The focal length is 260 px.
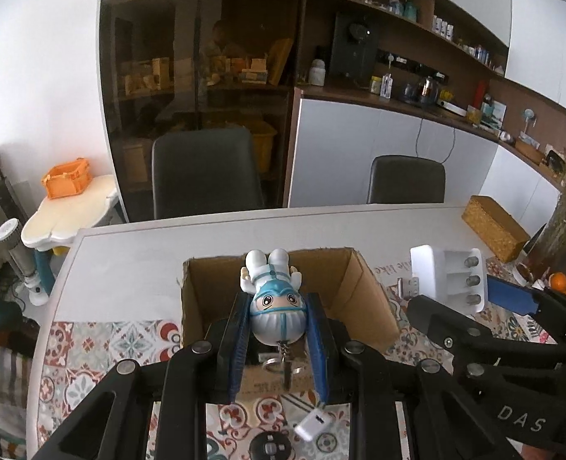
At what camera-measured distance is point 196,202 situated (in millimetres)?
881

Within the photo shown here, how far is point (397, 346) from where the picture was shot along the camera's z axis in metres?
0.384

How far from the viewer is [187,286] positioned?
0.281 metres

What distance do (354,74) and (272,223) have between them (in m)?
1.110

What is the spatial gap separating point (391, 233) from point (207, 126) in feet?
2.961

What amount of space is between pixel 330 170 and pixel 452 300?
1074 mm

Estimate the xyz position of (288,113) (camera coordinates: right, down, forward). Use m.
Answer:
(0.026, -0.533, 1.079)

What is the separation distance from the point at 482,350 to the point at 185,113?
1185 mm

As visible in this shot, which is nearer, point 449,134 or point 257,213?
point 257,213

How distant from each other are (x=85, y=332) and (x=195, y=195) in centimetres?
62.8

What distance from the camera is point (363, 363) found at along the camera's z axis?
0.231 ft

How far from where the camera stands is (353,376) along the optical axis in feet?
0.234

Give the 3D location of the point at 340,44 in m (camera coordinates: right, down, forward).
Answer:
(0.312, -0.996, 1.074)

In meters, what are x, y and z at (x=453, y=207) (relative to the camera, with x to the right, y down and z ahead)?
(0.661, -0.092, 0.822)

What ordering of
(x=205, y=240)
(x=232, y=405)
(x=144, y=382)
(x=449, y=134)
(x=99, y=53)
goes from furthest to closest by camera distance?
(x=449, y=134) → (x=99, y=53) → (x=205, y=240) → (x=232, y=405) → (x=144, y=382)

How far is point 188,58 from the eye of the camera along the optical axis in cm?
83.0

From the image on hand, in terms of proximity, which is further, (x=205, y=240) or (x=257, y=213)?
(x=257, y=213)

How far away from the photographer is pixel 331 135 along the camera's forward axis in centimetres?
104.2

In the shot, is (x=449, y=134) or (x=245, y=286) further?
(x=449, y=134)

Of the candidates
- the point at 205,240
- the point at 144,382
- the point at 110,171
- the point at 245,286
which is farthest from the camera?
the point at 110,171

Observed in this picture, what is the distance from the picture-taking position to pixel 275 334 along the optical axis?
0.102 metres

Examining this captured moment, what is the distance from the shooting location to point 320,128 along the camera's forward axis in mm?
1013

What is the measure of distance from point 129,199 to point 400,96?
62.38 inches
